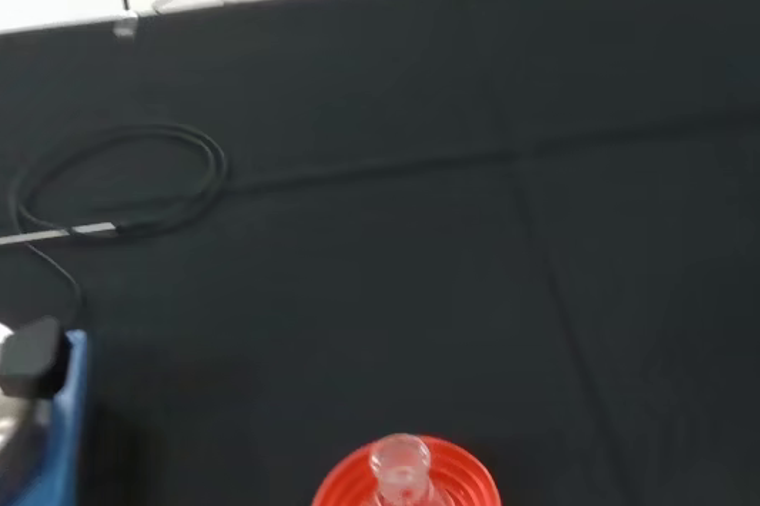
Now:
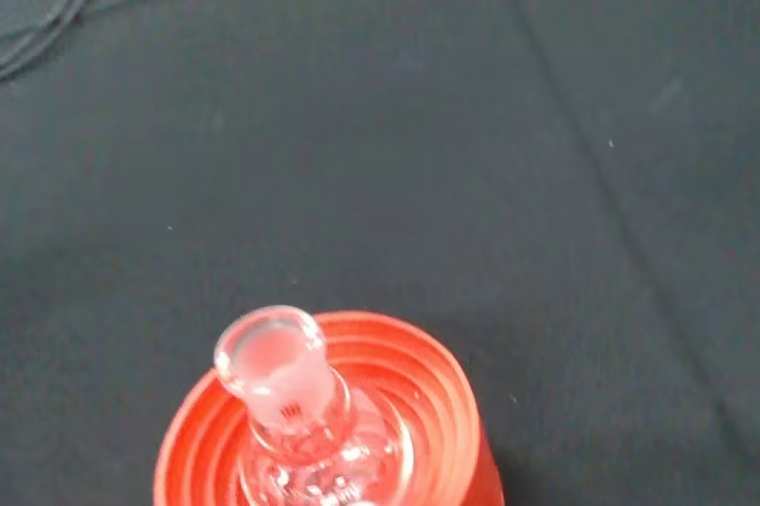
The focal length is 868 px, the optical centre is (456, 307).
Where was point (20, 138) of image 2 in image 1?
[179, 280]
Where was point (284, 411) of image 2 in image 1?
[403, 493]
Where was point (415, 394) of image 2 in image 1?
[462, 492]
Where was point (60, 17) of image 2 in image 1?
[206, 192]
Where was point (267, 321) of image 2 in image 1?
[401, 442]
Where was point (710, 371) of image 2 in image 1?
[639, 501]
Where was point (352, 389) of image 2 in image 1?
[432, 486]
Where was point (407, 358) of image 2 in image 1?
[459, 470]
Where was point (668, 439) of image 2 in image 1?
out of view
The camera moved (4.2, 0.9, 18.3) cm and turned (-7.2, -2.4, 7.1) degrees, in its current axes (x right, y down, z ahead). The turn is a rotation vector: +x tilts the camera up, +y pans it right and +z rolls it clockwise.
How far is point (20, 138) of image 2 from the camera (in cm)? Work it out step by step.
Same point in image 1: (179, 280)
Lens distortion: small
Corrected for the turn = (179, 280) rotated by (7.2, 2.4, -7.1) degrees = (208, 203)
Shift in x = 208 − 20 = 188 px
Pixels from centre = 208 − 456 = -248 px
Depth = (focal length × move right − pixels from centre × move ahead) / shift = (868 × 4.2 − (-248) × 18.3) / 188 = (3645.6 − (-4538.4)) / 188 = 8184 / 188 = 43.5 cm
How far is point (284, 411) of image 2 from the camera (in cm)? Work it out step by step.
Same point in image 1: (403, 493)
Lens distortion: small
Corrected for the turn = (403, 493) rotated by (7.2, 2.4, -7.1) degrees = (456, 384)
Shift in x = 456 − 284 = 172 px
Pixels from centre = 456 − 456 = 0 px
Depth = (focal length × move right − pixels from centre × move ahead) / shift = (868 × 4.2 − 0 × 18.3) / 172 = (3645.6 − 0) / 172 = 3645.6 / 172 = 21.2 cm
